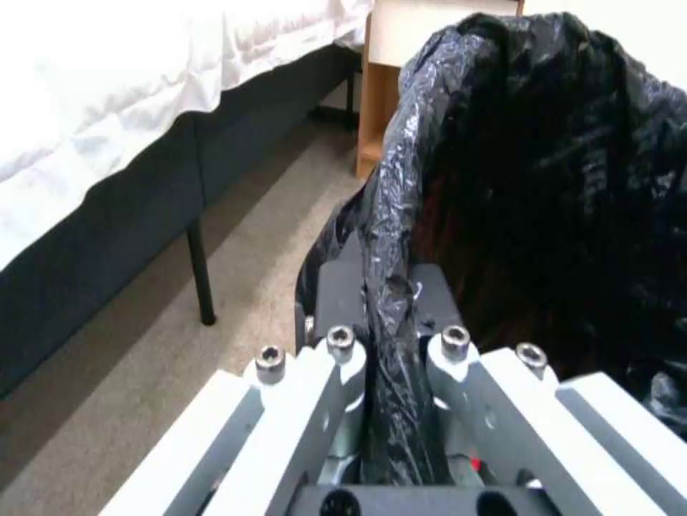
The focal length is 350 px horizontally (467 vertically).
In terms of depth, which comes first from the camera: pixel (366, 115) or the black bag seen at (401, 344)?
Going with the black bag seen at (401, 344).

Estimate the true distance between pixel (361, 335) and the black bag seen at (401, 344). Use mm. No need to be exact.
I'd say 11 mm.

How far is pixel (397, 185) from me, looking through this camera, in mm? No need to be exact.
Estimated at 108 mm.

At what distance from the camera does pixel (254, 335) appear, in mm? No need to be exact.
Roughly 663 mm.

